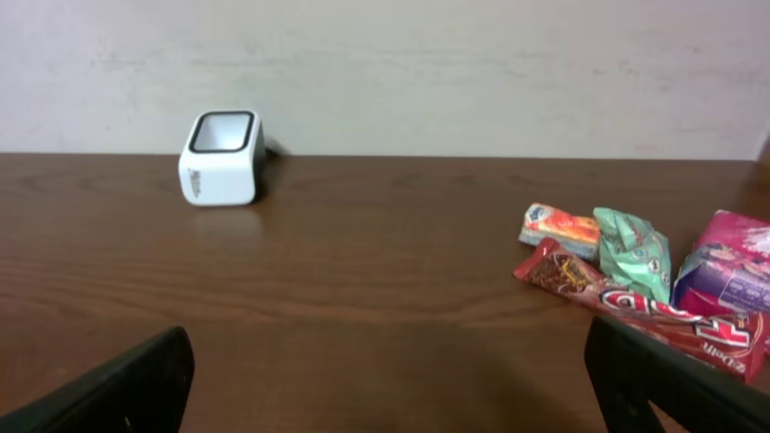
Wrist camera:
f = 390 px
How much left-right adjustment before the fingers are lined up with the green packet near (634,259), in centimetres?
right 21.8 cm
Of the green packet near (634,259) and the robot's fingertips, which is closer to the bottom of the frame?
the robot's fingertips
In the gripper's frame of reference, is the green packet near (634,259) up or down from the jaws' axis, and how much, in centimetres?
down 10.3 cm
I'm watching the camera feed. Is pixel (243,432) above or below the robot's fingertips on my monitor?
below
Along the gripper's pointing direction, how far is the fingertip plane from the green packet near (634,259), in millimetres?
220 mm
